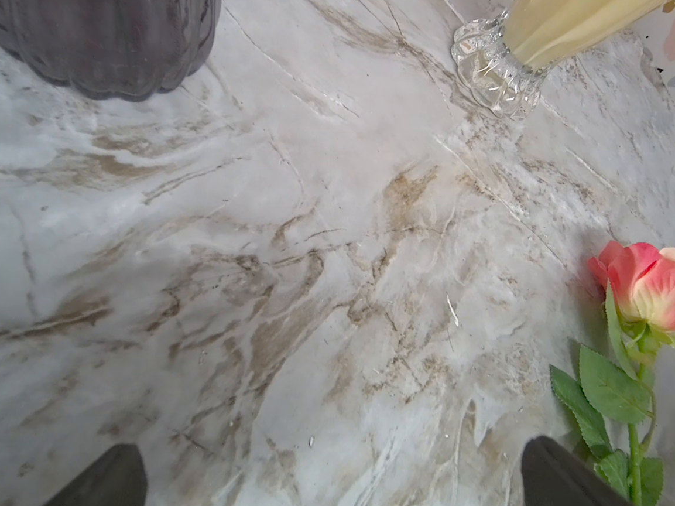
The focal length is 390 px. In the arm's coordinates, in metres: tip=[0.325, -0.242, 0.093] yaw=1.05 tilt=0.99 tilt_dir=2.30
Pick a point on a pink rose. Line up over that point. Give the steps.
Pink rose: pixel (664, 291)
Where the gripper would land: (243, 451)
Gap right in the picture: about 0.270 m
Gap up in the picture: about 0.089 m
Picture right, in the arm's axes = (cos(yaw), sin(yaw)) = (cos(1.05), sin(1.05)) = (0.498, 0.867)
Picture up, in the arm's axes = (-sin(yaw), cos(yaw)) = (-0.867, 0.498)
Move = gap right * picture right + gap up * picture up = 0.270 * (0.498, 0.867) + 0.089 * (-0.867, 0.498) = (0.057, 0.278) m
Goal = tip + move = (0.325, -0.242) + (0.057, 0.278) = (0.382, 0.036) m
Distance to move = sqrt(0.057^2 + 0.278^2) = 0.284 m
Already lined up (within 0.02 m)? 0.284 >= 0.02, so no
